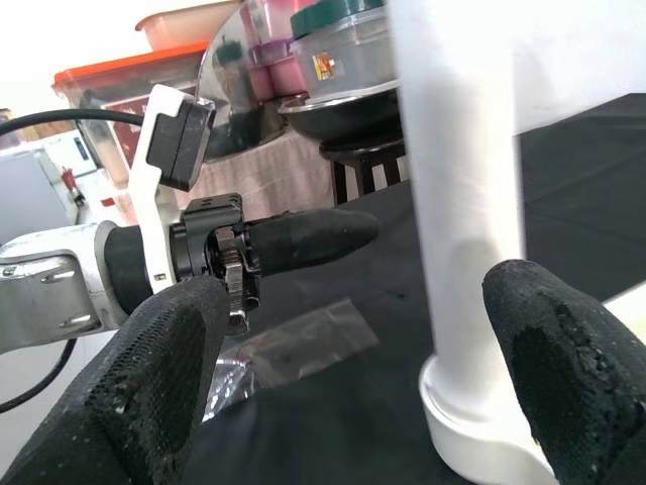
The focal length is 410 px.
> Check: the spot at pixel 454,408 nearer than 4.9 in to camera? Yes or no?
No
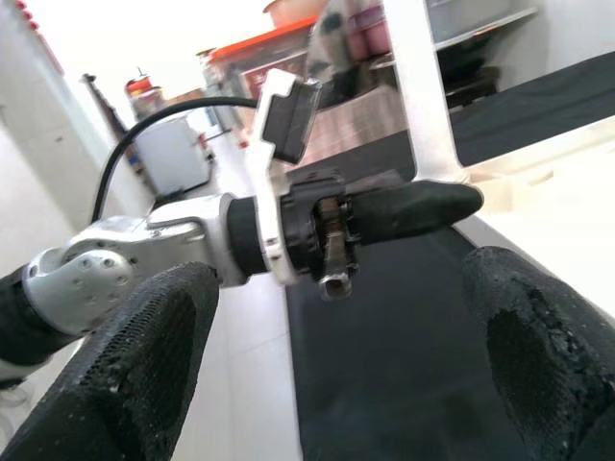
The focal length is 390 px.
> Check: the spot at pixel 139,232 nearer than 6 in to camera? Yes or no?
No
